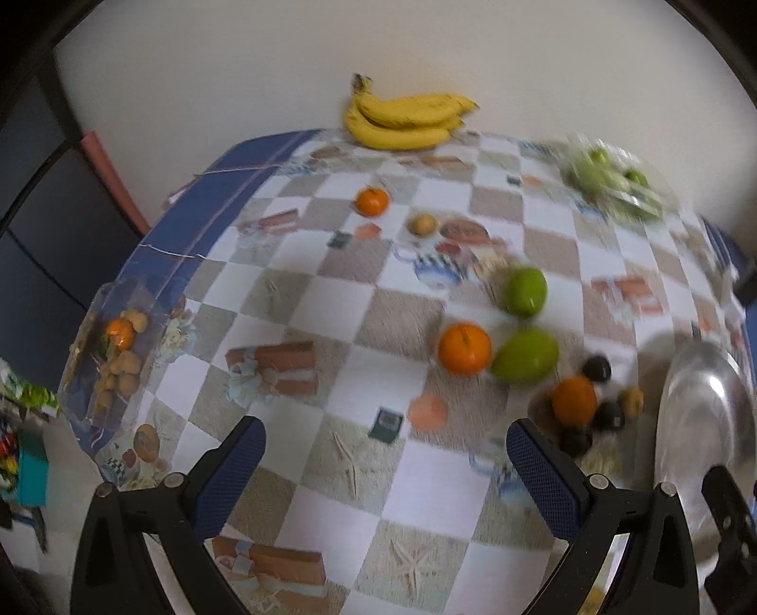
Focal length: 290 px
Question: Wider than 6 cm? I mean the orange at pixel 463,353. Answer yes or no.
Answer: No.

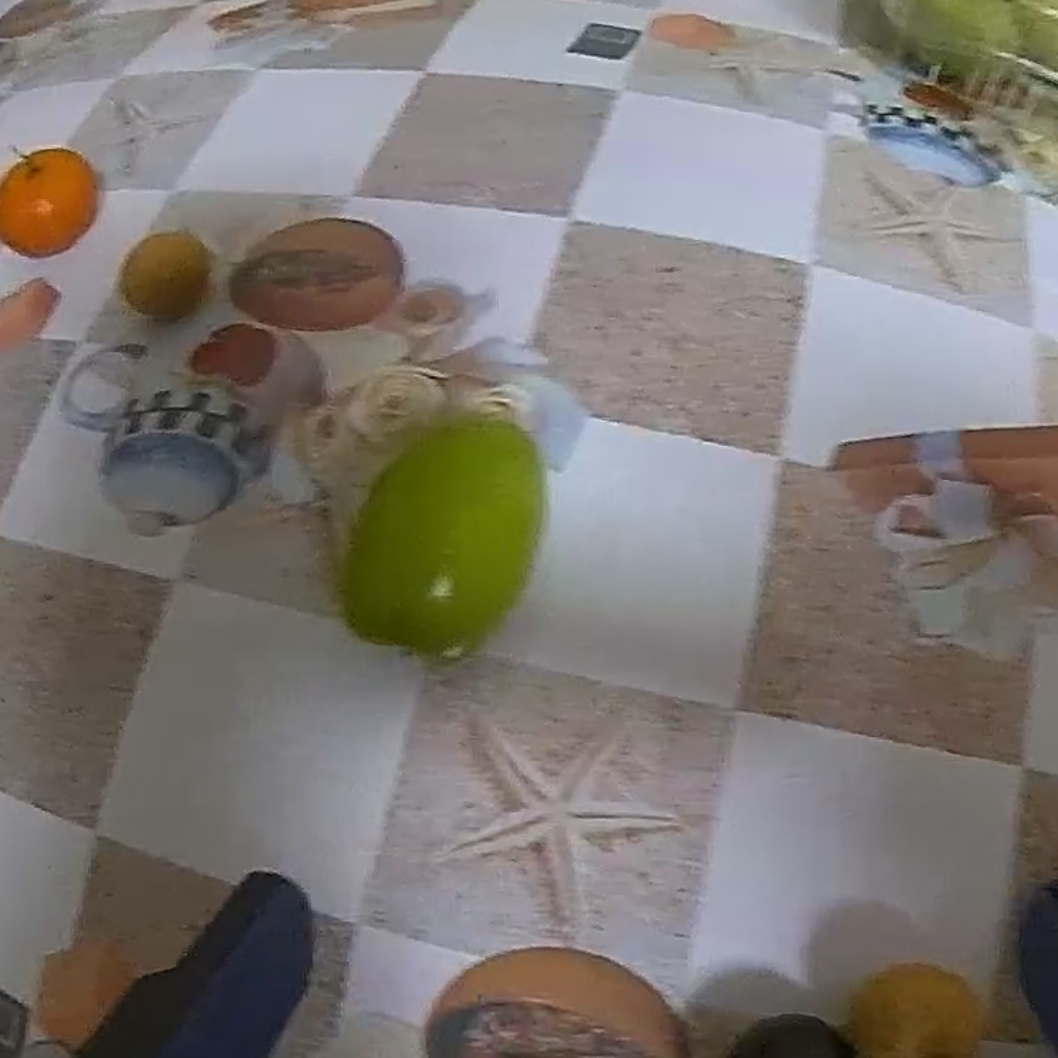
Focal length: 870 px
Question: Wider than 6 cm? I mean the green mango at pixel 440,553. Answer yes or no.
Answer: No.

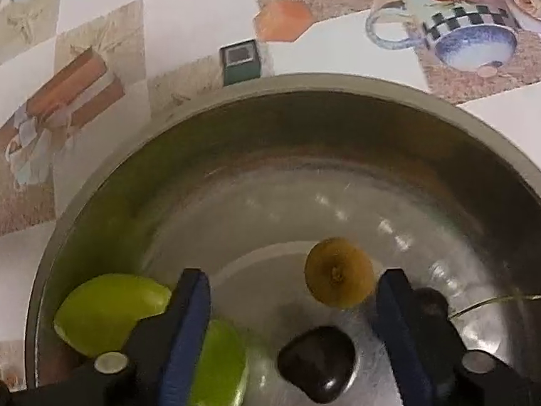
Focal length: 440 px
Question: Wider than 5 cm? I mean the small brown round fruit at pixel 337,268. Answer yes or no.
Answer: No.

